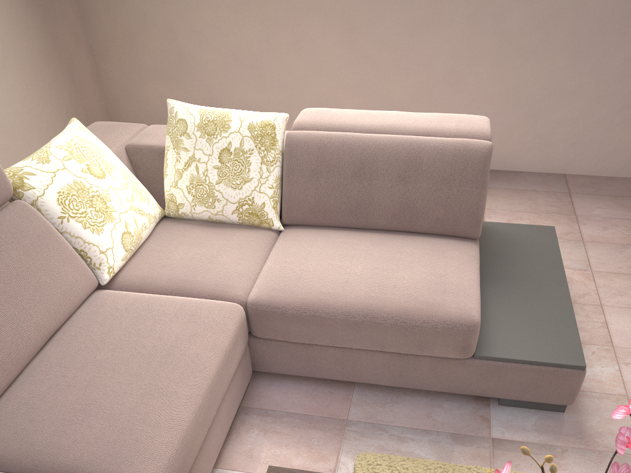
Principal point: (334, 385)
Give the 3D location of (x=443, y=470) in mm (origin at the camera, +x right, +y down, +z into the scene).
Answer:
(353, 276, 1812)

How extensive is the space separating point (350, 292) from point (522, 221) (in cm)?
164

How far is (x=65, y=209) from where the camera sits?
183 centimetres

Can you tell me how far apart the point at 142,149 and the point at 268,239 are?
28.2 inches

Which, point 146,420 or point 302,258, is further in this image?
point 302,258

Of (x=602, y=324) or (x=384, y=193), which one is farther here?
(x=602, y=324)

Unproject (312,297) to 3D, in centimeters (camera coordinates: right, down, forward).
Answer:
(-7, -30, 187)

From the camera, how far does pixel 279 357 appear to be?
6.66 feet

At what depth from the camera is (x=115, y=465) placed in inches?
53.6

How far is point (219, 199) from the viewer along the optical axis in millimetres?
2172

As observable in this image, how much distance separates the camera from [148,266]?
6.60 ft

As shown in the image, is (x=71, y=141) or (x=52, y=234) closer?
(x=52, y=234)

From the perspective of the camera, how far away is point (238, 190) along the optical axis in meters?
2.16

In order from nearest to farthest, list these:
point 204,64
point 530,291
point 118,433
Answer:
point 118,433 < point 530,291 < point 204,64

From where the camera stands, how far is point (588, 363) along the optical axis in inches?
86.4

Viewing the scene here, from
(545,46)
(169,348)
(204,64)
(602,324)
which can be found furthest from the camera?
(204,64)

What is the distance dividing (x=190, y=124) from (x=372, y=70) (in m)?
1.63

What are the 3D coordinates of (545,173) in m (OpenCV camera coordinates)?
(1.33, -1.33, 3.51)

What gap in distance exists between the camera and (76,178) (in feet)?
6.16

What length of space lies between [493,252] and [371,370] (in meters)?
0.84

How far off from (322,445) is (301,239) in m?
0.81

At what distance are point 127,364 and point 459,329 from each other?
3.36 feet

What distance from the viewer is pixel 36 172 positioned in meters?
1.80
